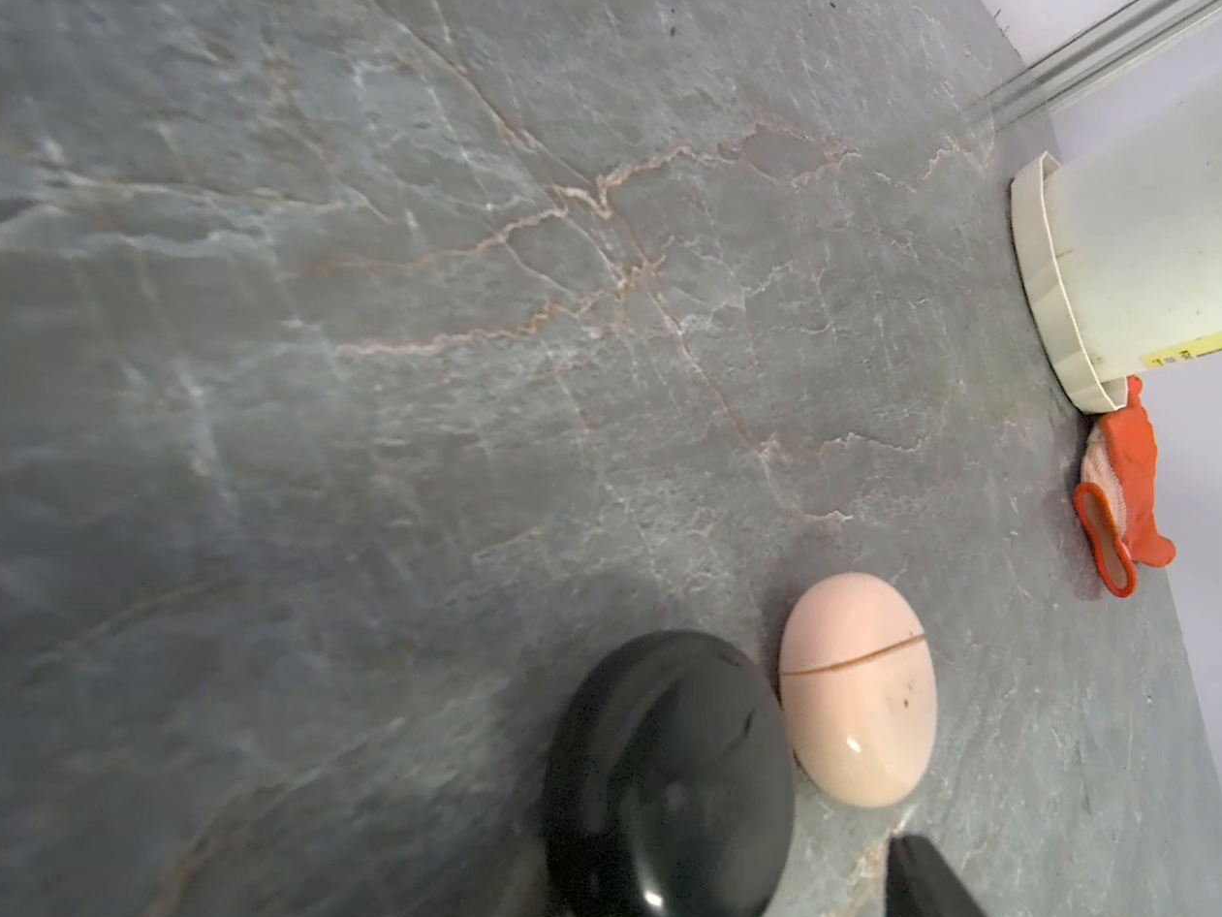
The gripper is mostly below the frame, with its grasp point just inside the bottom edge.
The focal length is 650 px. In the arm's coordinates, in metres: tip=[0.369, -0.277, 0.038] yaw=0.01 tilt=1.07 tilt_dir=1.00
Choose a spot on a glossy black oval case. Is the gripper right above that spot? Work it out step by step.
Glossy black oval case: at (669, 802)
Where the gripper would land: (693, 886)
Offset right in the picture ≈ -0.005 m
Offset up in the picture ≈ 0.011 m
Picture right, in the arm's axes = (cos(yaw), sin(yaw)) = (cos(0.01), sin(0.01)) = (1.000, 0.010)
Picture up, in the arm's axes = (-sin(yaw), cos(yaw)) = (-0.010, 1.000)
Move = offset right · picture right + offset up · picture up = -0.005 · (1.000, 0.010) + 0.011 · (-0.010, 1.000) = (-0.005, 0.011) m
Target = tip + move = (0.369, -0.277) + (-0.005, 0.011) = (0.364, -0.266) m
Length of the move = √((-0.005)² + 0.011²) = 0.012 m
Lined up (within 0.02 m)? 0.012 < 0.02, so yes
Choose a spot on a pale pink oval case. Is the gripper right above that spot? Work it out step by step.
Pale pink oval case: at (858, 685)
Where the gripper would land: (693, 886)
Offset right in the picture ≈ 0.051 m
Offset up in the picture ≈ 0.030 m
Picture right, in the arm's axes = (cos(yaw), sin(yaw)) = (cos(0.01), sin(0.01)) = (1.000, 0.010)
Picture up, in the arm's axes = (-sin(yaw), cos(yaw)) = (-0.010, 1.000)
Move = offset right · picture right + offset up · picture up = 0.051 · (1.000, 0.010) + 0.030 · (-0.010, 1.000) = (0.051, 0.031) m
Target = tip + move = (0.369, -0.277) + (0.051, 0.031) = (0.420, -0.246) m
Length of the move = √(0.051² + 0.031²) = 0.060 m
Lined up (within 0.02 m)? 0.060 ≥ 0.02, so no
